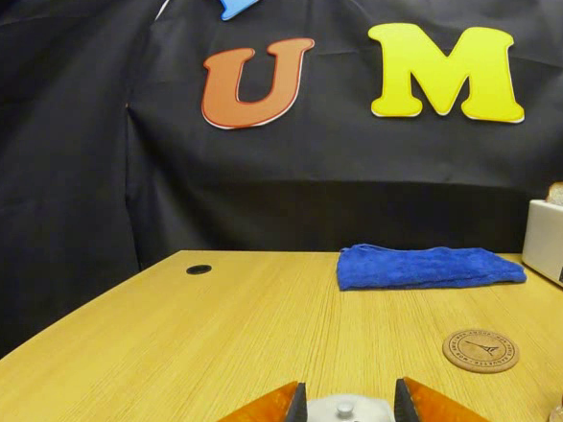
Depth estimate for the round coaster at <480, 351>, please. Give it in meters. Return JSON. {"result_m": 0.220}
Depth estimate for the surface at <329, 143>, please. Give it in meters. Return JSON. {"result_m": 0.604}
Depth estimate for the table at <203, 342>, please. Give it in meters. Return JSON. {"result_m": 0.304}
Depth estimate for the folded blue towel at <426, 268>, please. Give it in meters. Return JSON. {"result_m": 0.439}
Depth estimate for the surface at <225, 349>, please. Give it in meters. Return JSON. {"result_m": 0.288}
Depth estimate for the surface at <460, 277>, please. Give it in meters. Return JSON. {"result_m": 0.406}
